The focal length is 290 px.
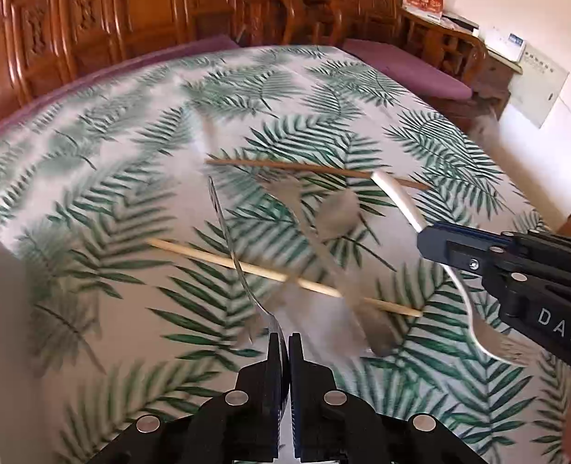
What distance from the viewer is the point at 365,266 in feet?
0.630

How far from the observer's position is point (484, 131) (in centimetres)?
126.5

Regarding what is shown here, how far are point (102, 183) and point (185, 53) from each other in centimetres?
84.5

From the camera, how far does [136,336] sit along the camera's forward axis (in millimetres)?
148

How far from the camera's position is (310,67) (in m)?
0.435

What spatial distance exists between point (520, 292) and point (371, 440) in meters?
0.072

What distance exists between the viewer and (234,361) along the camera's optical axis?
14.6cm

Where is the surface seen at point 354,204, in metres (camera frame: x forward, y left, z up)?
(0.208, -0.051, 0.021)

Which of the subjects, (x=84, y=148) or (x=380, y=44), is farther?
(x=380, y=44)

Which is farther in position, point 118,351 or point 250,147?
point 250,147

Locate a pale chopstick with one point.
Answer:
(280,278)

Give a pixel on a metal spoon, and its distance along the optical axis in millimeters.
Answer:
(234, 251), 191 millimeters

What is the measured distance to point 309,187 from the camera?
0.778 feet

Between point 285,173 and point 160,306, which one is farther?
point 285,173

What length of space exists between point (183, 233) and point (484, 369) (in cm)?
23.9

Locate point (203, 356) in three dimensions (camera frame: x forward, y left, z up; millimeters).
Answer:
(146, 47, -69)

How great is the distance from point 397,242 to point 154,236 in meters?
0.184

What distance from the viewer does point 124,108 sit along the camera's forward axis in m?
0.328

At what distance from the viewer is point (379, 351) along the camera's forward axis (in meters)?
0.154
